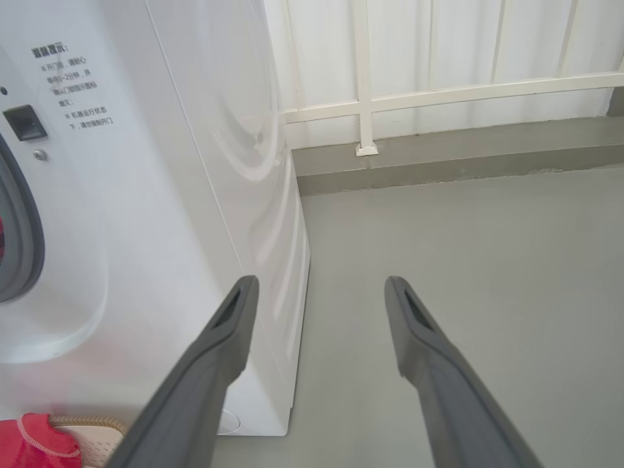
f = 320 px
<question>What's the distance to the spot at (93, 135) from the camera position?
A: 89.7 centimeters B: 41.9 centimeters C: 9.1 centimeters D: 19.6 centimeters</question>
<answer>D: 19.6 centimeters</answer>
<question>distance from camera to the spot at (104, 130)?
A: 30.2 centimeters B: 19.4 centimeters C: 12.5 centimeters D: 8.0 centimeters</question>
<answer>B: 19.4 centimeters</answer>
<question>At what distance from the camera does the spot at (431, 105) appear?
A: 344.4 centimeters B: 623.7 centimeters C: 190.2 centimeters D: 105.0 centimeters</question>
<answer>D: 105.0 centimeters</answer>
